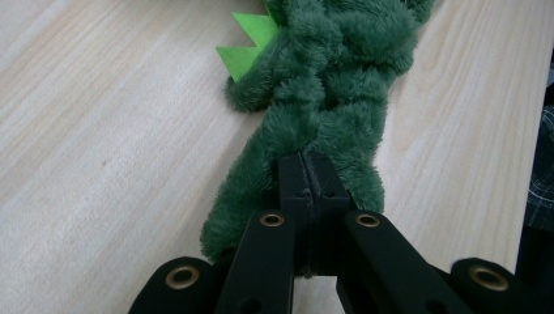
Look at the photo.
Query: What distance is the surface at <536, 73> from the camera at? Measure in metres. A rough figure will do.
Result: 0.17
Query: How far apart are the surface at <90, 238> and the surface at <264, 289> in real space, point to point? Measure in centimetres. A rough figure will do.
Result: 8
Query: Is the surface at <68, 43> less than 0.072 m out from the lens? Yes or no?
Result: no
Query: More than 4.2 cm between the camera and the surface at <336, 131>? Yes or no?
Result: yes
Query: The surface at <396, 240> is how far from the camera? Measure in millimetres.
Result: 62
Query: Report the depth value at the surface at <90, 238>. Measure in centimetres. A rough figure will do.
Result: 10
